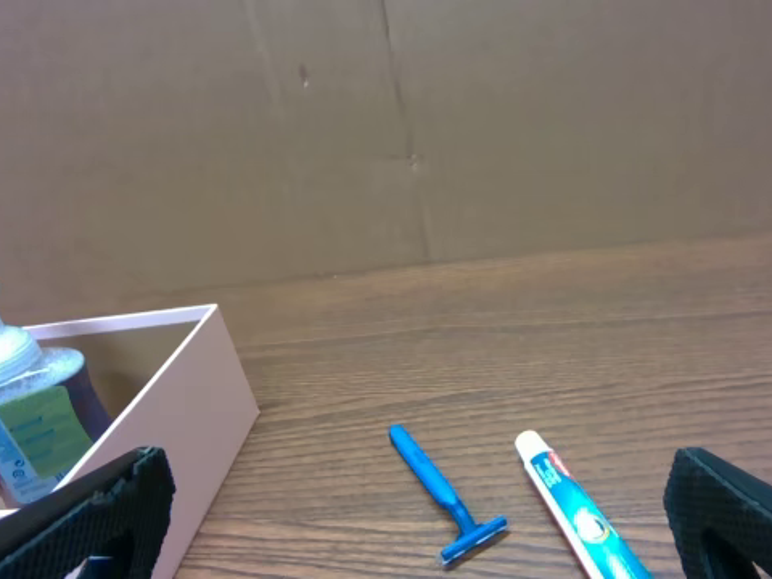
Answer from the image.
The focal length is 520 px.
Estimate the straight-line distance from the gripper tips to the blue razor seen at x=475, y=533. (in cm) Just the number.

21.5

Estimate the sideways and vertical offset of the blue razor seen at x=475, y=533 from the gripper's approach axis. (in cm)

3.4 right; 16.8 down

